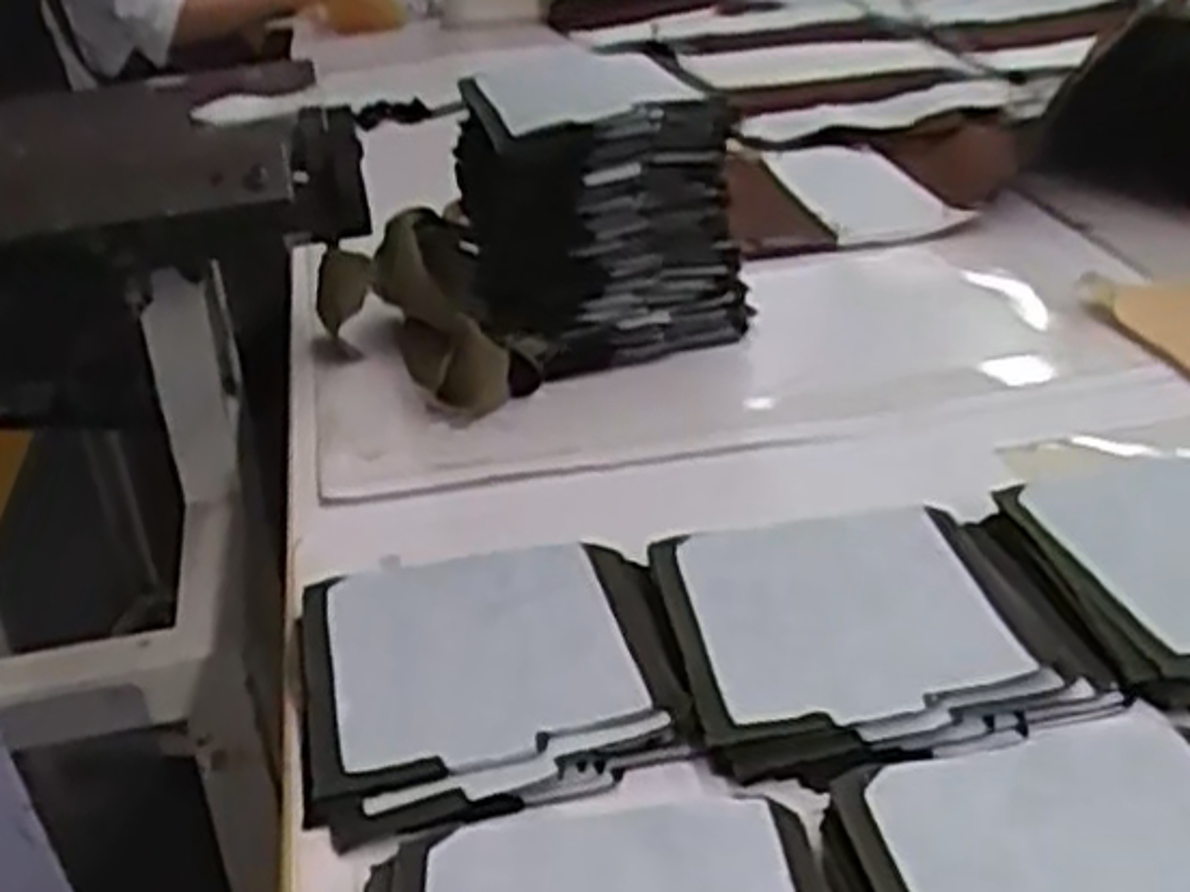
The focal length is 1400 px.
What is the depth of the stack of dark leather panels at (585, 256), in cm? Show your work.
Opposite edges: (460, 83), (748, 329)
Physical size ≈ 20.3 cm
Size in the image = √((748 - 460)² + (329 - 83)²) = 379 px
Distance = focal length × physical size / size in the image = 1400 × 20.3 / 379 = 75.0 cm
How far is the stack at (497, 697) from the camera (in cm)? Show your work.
Opposite edges: (303, 725), (666, 637)
Physical size ≈ 13.9 cm
Size in the image = √((666 - 303)² + (725 - 637)²) = 374 px
Distance = focal length × physical size / size in the image = 1400 × 13.9 / 374 = 52.0 cm
